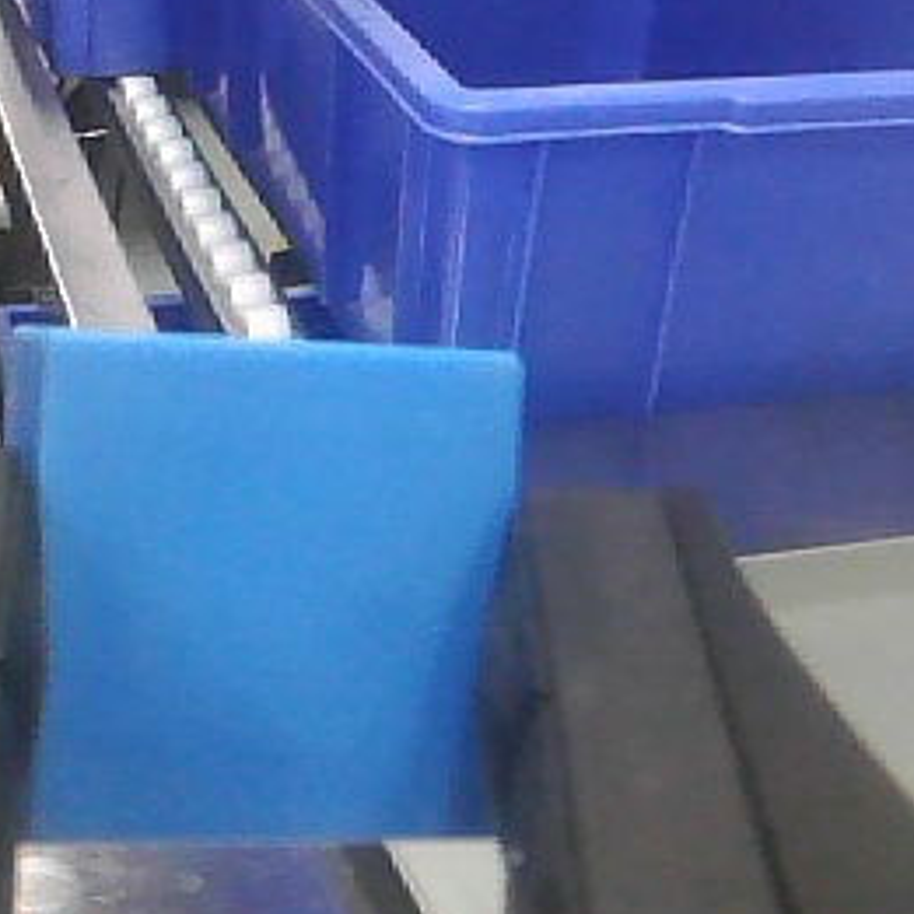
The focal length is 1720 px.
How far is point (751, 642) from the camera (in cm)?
10.0
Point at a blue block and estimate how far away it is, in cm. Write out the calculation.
Location: (253, 537)
Endpoints: (262, 341), (262, 842)
Apparent size = 842 - 341 = 501 px
True size ≈ 3.5 cm
Distance = focal length * true size / apparent size = 1720 * 3.5 / 501 = 12.0 cm
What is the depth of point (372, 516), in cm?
11.5
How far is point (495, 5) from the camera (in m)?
1.10
